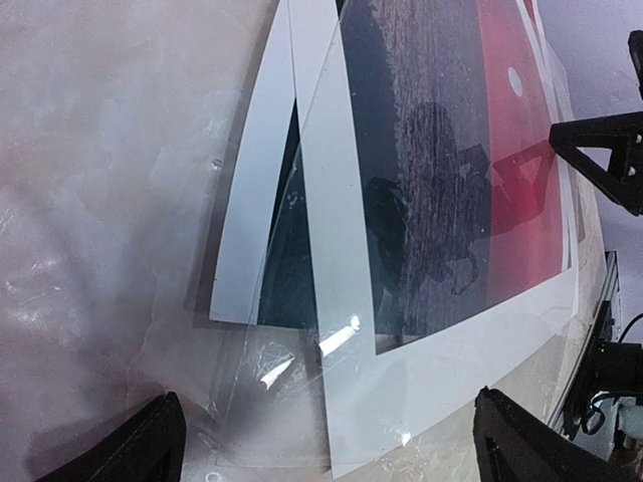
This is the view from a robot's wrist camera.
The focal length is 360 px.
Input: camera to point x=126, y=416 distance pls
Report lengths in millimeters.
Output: around 88 mm
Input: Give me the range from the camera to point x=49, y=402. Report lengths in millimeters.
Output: around 75 mm
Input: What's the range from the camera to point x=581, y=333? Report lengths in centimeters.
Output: around 31.4 cm
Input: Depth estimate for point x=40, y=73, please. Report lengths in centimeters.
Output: around 7.7 cm
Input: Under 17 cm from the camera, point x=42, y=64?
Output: yes
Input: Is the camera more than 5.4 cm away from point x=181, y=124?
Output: yes
